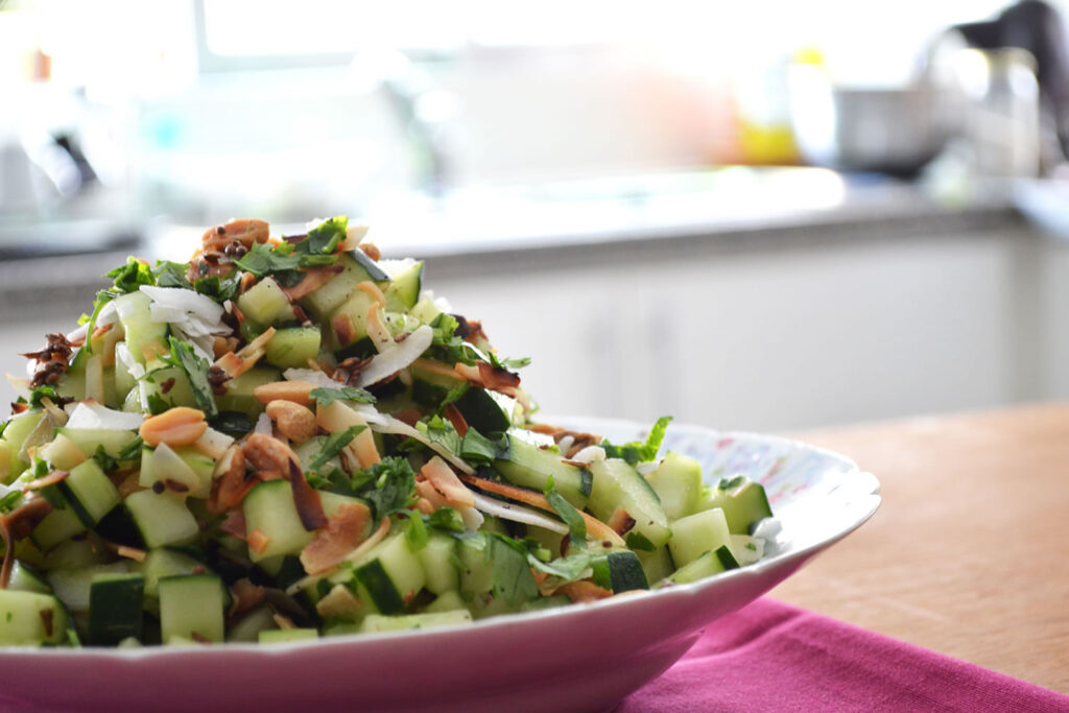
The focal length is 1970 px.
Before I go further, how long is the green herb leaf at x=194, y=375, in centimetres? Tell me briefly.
Around 2.1 cm, longest side.

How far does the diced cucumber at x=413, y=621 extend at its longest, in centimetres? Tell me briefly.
That's around 2.4 cm.

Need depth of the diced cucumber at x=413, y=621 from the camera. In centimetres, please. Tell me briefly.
That's 41.9 cm.

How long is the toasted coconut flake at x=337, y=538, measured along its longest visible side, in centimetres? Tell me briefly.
Somewhere around 2.0 cm.

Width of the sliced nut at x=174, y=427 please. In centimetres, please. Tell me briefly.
Close to 0.8 cm.

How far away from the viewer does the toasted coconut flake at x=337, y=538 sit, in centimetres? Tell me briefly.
Its depth is about 43.6 cm.

